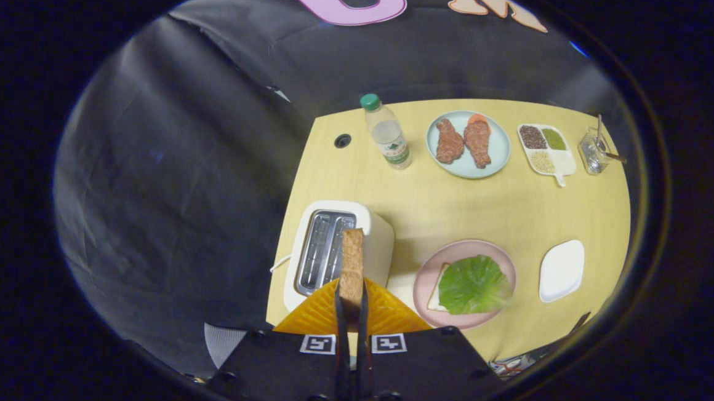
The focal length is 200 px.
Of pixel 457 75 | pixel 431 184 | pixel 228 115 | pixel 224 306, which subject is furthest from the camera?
pixel 224 306

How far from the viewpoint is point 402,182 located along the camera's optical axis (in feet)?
1.55

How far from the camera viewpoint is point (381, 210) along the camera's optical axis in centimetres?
46.7

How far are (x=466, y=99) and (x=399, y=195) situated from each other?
421 millimetres

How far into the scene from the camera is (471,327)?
0.874ft

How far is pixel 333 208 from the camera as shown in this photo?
1.040ft

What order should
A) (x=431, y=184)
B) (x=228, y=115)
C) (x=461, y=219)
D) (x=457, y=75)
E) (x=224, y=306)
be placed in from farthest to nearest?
1. (x=224, y=306)
2. (x=228, y=115)
3. (x=457, y=75)
4. (x=431, y=184)
5. (x=461, y=219)

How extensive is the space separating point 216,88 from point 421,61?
679mm

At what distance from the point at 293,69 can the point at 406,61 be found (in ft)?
1.26

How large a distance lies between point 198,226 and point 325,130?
597 millimetres

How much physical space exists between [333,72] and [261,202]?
611mm

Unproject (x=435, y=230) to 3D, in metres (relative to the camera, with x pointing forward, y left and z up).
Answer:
(0.398, -0.165, -0.072)

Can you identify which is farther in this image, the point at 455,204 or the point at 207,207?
the point at 207,207

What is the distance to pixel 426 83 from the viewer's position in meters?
0.56

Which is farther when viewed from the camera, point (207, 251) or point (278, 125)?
point (278, 125)

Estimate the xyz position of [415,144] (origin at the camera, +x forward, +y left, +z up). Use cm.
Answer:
(50.0, -15.5, 17.1)

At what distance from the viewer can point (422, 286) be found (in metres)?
0.35

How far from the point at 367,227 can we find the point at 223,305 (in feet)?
2.61

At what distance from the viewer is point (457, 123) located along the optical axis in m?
0.45

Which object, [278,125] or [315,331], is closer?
[315,331]

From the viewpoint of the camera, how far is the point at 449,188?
41.9cm

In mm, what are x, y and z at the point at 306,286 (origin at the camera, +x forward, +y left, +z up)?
(282, 78, -154)

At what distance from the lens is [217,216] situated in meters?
0.58
